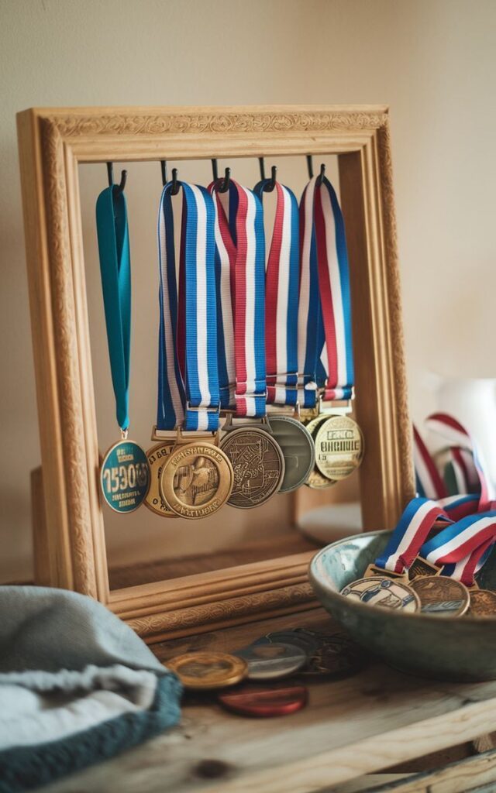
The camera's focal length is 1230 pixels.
Need the gold coin on table seen at (x=208, y=670)'s length. Report lengths in millimeters. Roughly is fine. Use a full sentence.
Answer:
Judging from the image, the gold coin on table seen at (x=208, y=670) is about 61 mm long.
Determine the length of the gold medal seen at (x=253, y=465). Report lengths in millimeters. Roughly is fine. Use a full sentence.
Answer:
The longest side of the gold medal seen at (x=253, y=465) is approximately 70 mm.
How long is the teal ribbon medal seen at (x=118, y=323), measured along its longest visible side? Report lengths in millimeters. Roughly is fine. Use a full sentence.
Answer:
The estimated length of the teal ribbon medal seen at (x=118, y=323) is 269 mm.
